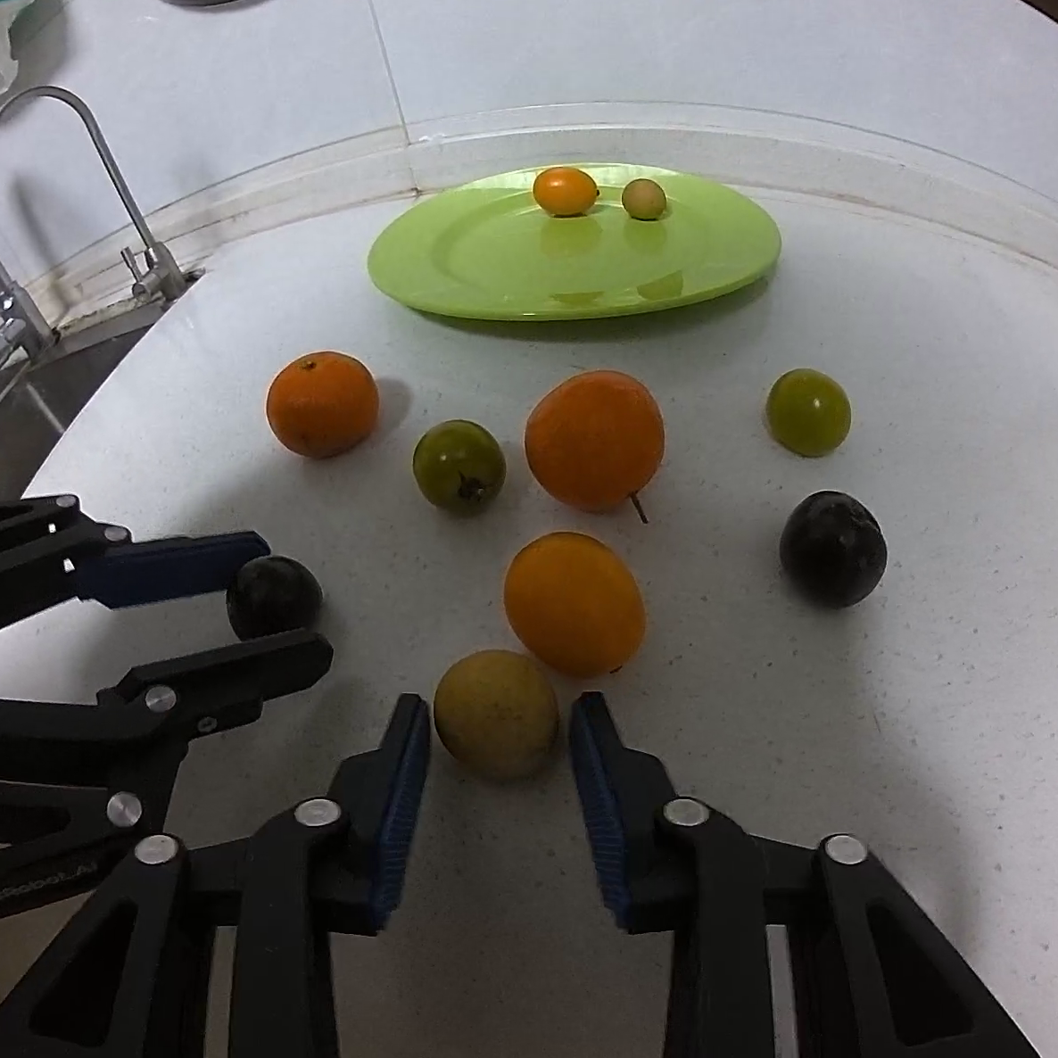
Q: A crop window is centered on the small orange fruit at column 320, row 408. To re-center it on the brownish-yellow round fruit at column 493, row 706, which way should it slide, left or right?
A: right
Q: Someone faces the lens and wants the small orange fruit at column 320, row 408. Starting from the brownish-yellow round fruit at column 493, row 706, which way should they reach, their right or left?
A: right
Q: Is the claim 'the brownish-yellow round fruit at column 493, row 706 is nearer the camera than the small orange fruit at column 320, row 408' true?
A: yes
